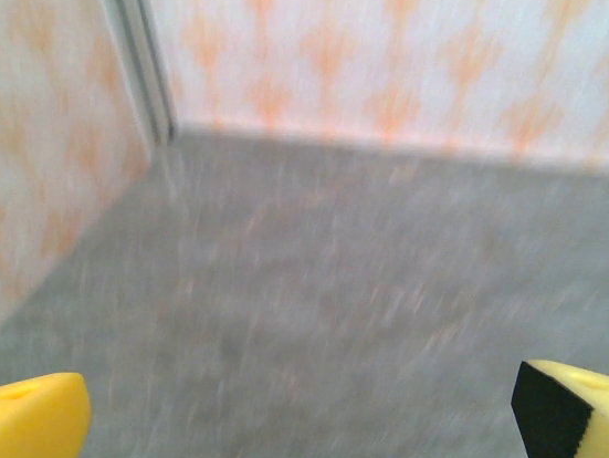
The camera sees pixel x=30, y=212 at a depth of 40 cm.
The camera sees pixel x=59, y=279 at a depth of 35 cm.
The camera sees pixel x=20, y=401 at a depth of 8 cm.
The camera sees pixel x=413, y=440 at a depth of 25 cm.
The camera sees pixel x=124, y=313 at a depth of 32 cm.
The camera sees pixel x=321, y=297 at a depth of 33 cm.
